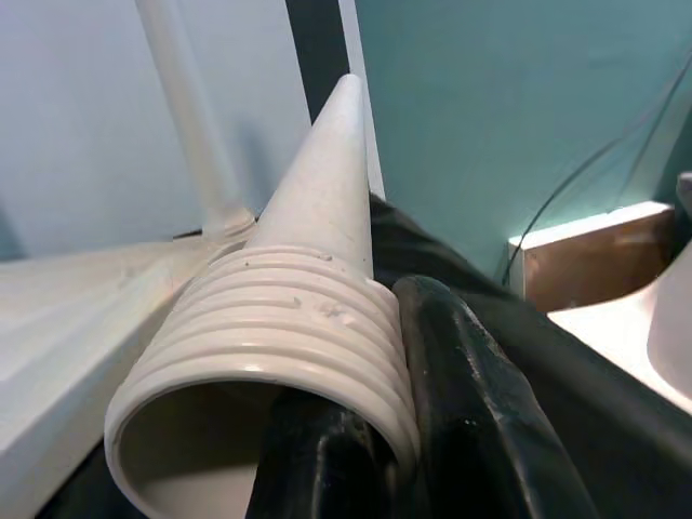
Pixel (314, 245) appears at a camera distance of 0.090 meters.
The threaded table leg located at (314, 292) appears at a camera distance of 0.068 meters.
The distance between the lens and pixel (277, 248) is 0.075 meters.
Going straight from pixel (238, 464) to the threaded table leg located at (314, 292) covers 0.036 meters.
